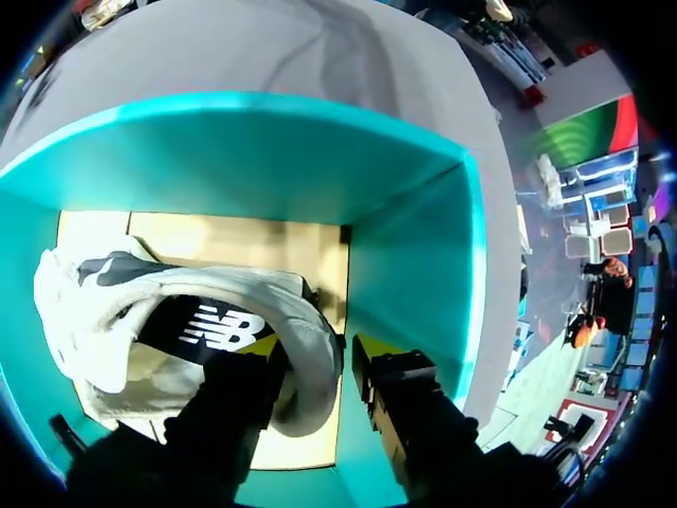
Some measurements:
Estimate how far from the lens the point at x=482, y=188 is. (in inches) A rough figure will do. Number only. 11
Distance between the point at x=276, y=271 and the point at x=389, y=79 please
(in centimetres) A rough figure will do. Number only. 30
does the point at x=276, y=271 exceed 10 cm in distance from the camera yes
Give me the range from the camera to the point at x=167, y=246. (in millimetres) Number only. 159
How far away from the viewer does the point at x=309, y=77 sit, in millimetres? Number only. 206
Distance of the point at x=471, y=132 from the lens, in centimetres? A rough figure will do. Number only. 28
